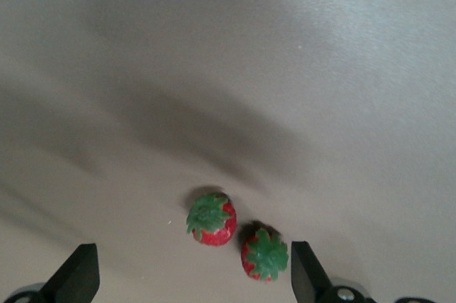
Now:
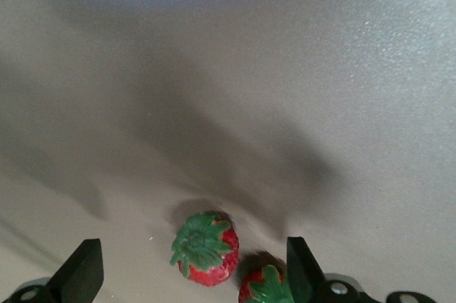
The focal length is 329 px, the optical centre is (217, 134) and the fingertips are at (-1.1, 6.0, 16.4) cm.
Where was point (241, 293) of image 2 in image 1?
[242, 251]
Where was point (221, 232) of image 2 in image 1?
[222, 204]
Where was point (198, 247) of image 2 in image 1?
[206, 216]
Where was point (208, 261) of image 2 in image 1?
[214, 225]
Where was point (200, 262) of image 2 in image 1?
[208, 227]
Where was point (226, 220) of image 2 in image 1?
[225, 197]
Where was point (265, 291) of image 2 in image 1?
[259, 246]
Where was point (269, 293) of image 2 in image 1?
[262, 247]
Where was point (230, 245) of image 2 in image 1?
[229, 213]
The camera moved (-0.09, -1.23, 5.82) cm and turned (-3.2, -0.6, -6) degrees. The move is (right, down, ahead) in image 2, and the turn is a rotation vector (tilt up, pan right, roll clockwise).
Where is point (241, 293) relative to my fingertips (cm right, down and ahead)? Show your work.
Match in image 1: (242, 251)
Lens distortion: small
Without the rotation = (242, 251) rotated by (3.2, 0.6, 6) degrees = (234, 233)
Shift in y = 233 - 293 = -60 px
Pixels from centre = 233 - 134 = 99 px
Depth = (focal length * move down - pixels from centre * move ahead) / shift = (329 * (-1.23) - 99 * 5.82) / (-60) = (-404.67 - 576.18) / (-60) = -980.85 / (-60) = 16.3 cm
Right of the camera = (x - centre x) * depth / focal length = (241 - 217) * 16.3 / 329 = 1.2 cm
Down from the camera = (y - centre y) * depth / focal length = (293 - 134) * 16.3 / 329 = 7.9 cm
Offset = (right, down, depth) - fingertips = (1.2, 7.9, 16.3) - (-1.1, 6.0, 16.4) = (2.3, 1.9, -0.1) cm
Between the fingers? no
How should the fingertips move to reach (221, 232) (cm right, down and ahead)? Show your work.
Match in image 1: (222, 204)
Lens distortion: small
Without the rotation = (222, 204) rotated by (3.2, 0.6, 6) degrees = (219, 185)
Shift in y = 185 - 232 = -47 px
Pixels from centre = 185 - 134 = 51 px
Depth = (focal length * move down - pixels from centre * move ahead) / shift = (329 * (-1.23) - 51 * 5.82) / (-47) = (-404.67 - 296.82) / (-47) = -701.49 / (-47) = 14.9 cm
Right of the camera = (x - centre x) * depth / focal length = (221 - 217) * 14.9 / 329 = 0.2 cm
Down from the camera = (y - centre y) * depth / focal length = (232 - 134) * 14.9 / 329 = 4.4 cm
Offset = (right, down, depth) - fingertips = (0.2, 4.4, 14.9) - (-1.1, 6.0, 16.4) = (1.3, -1.6, -1.5) cm
Between the fingers? maybe
